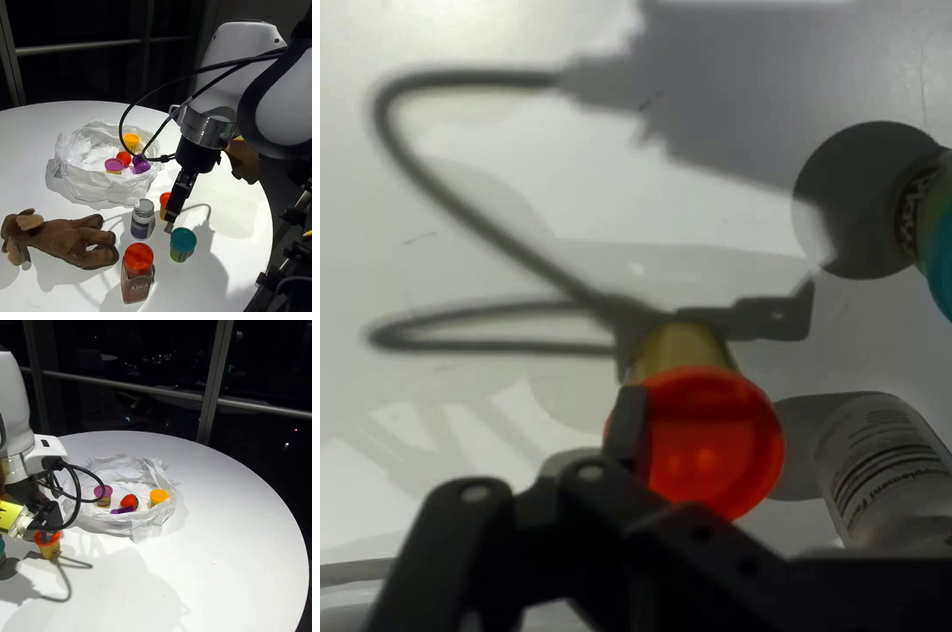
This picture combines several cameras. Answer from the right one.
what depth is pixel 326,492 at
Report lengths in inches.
9.7 inches.
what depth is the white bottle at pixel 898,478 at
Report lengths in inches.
7.4 inches.
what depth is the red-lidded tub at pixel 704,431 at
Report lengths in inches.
6.9 inches.
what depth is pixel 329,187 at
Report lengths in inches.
8.0 inches.
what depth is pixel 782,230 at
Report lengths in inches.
8.2 inches.
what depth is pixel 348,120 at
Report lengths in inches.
7.7 inches.
